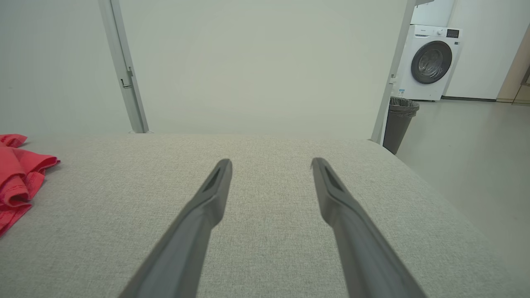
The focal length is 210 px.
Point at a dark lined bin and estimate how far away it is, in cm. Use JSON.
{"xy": [398, 124], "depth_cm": 111.1}
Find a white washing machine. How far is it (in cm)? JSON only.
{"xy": [431, 62], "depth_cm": 239.1}
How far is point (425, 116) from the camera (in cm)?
209.3
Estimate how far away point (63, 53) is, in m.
0.70
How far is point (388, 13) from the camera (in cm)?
63.1
